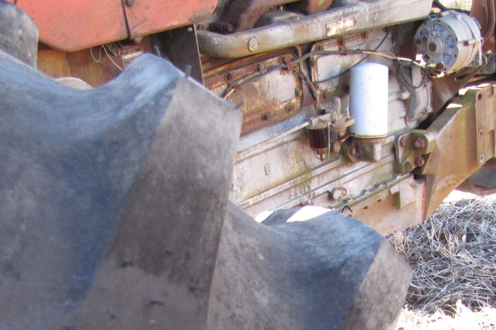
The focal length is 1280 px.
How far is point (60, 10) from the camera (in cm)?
228.1
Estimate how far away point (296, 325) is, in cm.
166.6
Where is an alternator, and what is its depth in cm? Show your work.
Position in the image: (449, 41)
Endpoints: (416, 38), (481, 46)
Size in pixels = sqrt((481 - 416)^2 + (46 - 38)^2) = 65 px
Actual size: about 15.6 cm
Distance = focal length * actual size / size in pixels = 1280 * 15.6 / 65 = 307.2 cm
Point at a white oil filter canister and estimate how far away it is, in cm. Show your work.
Position in the image: (369, 99)
Endpoints: (368, 62), (370, 135)
Size in pixels = sqrt((370 - 368)^2 + (135 - 62)^2) = 73 px
Actual size: about 16.7 cm
Distance = focal length * actual size / size in pixels = 1280 * 16.7 / 73 = 292.8 cm
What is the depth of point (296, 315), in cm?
167.3
